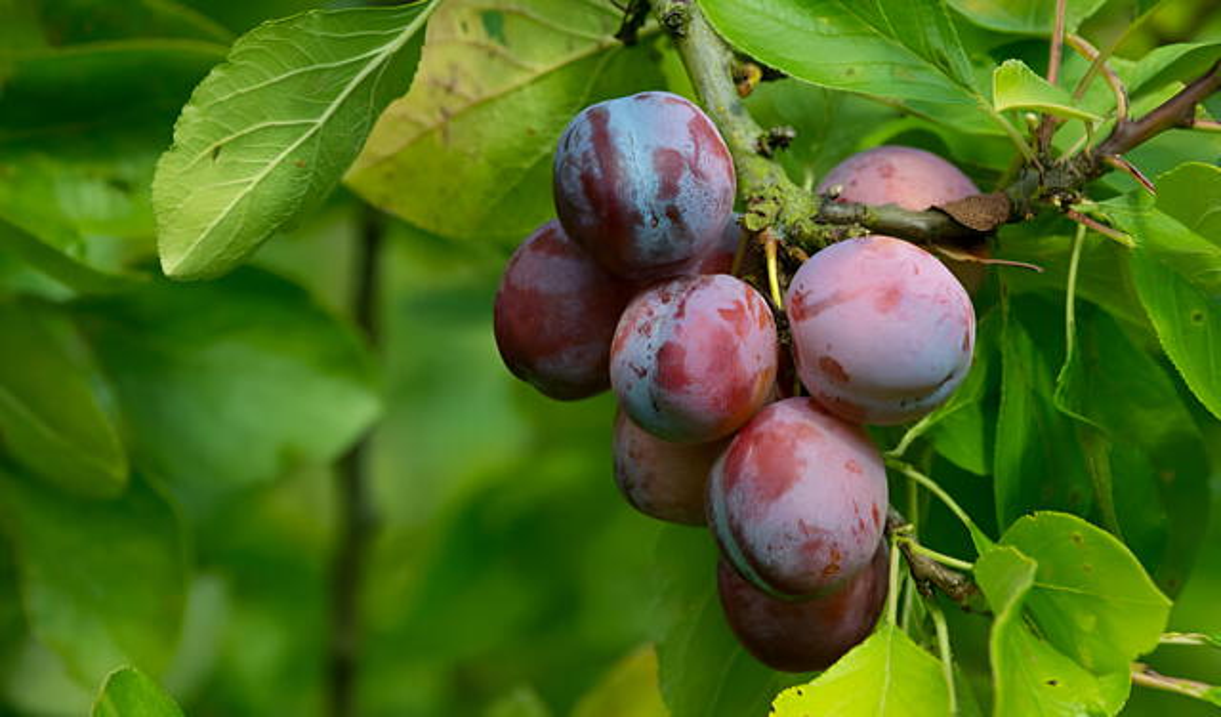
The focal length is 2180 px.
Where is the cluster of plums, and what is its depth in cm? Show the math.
Location: (729, 355)
Edge pixels: (598, 109), (878, 613)
Apparent size = sqrt((878 - 598)^2 + (613 - 109)^2) = 577 px
Physical size: about 12.5 cm
Distance from the camera = focal length * physical size / apparent size = 2180 * 12.5 / 577 = 47.2 cm
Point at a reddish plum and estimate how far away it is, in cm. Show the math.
Location: (798, 500)
Edge pixels: (794, 595), (802, 399)
Apparent size = sqrt((802 - 794)^2 + (595 - 399)^2) = 196 px
Physical size: about 4.2 cm
Distance from the camera = focal length * physical size / apparent size = 2180 * 4.2 / 196 = 46.7 cm
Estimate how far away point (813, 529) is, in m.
0.47
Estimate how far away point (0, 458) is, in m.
0.69
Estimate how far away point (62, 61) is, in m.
0.63
